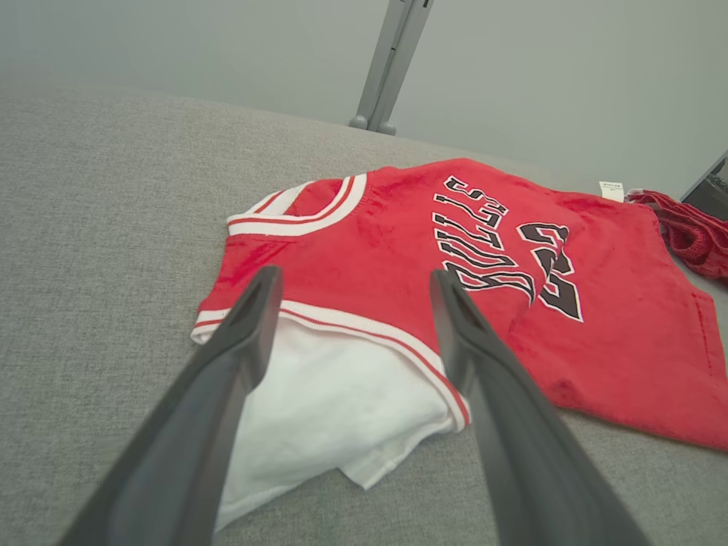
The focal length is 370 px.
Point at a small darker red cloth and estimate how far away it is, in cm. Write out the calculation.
Pixel: (717, 247)
Edges: (696, 271), (724, 221)
Size in the image = sqrt((724 - 696)^2 + (271 - 221)^2) = 57 px
Physical size: about 6.0 cm
Distance from the camera = focal length * physical size / size in the image = 370 * 6.0 / 57 = 38.9 cm
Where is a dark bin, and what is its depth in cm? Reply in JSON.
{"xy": [717, 198], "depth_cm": 101.9}
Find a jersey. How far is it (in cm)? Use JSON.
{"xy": [555, 255], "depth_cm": 30.8}
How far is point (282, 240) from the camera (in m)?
0.232
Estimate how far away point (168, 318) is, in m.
0.189
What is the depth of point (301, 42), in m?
0.683
